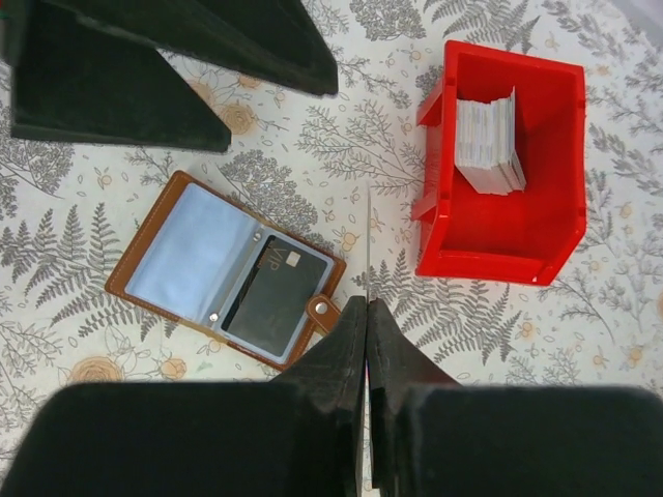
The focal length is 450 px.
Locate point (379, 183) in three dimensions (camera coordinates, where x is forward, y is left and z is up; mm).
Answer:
(399, -44, 58)

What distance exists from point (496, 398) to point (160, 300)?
13.59 inches

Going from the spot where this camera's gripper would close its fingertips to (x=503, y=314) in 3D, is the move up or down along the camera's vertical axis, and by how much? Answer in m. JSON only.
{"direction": "down", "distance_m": 0.040}

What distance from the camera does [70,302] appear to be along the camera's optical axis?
36.2cm

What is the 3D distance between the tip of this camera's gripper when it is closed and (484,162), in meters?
0.23

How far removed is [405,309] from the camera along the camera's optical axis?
388mm

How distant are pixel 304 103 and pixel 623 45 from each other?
345 millimetres

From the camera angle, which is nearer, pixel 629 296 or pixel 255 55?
pixel 255 55

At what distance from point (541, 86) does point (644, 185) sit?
17.6cm

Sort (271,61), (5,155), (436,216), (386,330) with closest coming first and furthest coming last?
(386,330) → (271,61) → (436,216) → (5,155)

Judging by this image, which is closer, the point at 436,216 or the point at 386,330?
the point at 386,330

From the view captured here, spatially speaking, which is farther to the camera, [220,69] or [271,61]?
[220,69]

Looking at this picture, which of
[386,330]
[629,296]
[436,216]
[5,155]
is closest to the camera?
[386,330]

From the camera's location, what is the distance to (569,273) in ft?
1.34

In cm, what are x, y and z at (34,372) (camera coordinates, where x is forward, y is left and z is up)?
(35.4, 22.3, -9.3)

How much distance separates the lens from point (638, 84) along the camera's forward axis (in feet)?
1.45

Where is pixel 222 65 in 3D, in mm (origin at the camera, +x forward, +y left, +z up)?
(127, 30, 50)

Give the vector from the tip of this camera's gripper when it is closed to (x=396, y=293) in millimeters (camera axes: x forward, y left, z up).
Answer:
(240, -45, -19)

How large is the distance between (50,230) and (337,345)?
0.35m

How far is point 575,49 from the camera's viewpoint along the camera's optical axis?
1.441ft

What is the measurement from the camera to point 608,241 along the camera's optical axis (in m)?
0.42

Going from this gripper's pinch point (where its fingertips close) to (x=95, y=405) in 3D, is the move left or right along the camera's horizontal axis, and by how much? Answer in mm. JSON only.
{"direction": "left", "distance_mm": 30}

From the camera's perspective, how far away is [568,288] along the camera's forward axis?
0.41m

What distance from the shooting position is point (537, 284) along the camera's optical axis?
37.0 centimetres

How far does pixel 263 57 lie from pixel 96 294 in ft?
0.99

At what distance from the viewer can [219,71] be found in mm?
397

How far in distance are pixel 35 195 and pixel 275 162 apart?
0.19 metres
